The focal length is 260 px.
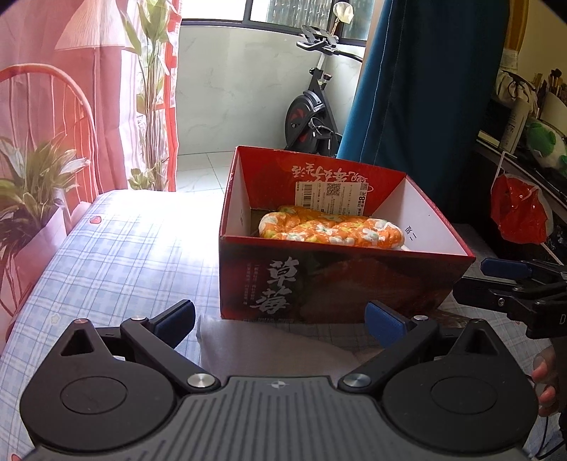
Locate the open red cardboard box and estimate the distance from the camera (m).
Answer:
[340, 283], 0.268 m

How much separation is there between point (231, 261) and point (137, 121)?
0.589 meters

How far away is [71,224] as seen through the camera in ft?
1.237

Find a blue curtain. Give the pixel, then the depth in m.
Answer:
(425, 88), 0.397 m

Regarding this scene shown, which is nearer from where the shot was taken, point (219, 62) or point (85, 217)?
point (85, 217)

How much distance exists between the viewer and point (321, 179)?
17.13 inches

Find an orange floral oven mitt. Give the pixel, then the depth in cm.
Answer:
[329,229], 35.9 cm

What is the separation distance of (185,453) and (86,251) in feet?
1.386

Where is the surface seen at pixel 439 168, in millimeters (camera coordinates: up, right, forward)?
(159, 355, 494)

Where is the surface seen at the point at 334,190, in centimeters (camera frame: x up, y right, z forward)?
(8.6, 9.5, 44.7)

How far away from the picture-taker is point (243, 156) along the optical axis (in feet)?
1.322

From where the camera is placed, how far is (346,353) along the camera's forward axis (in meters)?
0.225

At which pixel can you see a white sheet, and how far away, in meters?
(269, 340), 0.227 meters

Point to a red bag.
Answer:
(519, 212)

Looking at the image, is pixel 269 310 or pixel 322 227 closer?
pixel 269 310

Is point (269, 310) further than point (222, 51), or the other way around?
point (222, 51)

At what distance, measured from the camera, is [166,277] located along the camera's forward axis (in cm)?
33.8

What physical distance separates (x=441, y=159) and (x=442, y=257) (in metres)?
0.341

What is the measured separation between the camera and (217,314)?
1.015ft

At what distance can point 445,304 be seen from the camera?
14.58 inches

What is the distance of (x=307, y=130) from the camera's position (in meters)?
1.652

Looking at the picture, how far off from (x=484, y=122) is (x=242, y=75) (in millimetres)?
1666
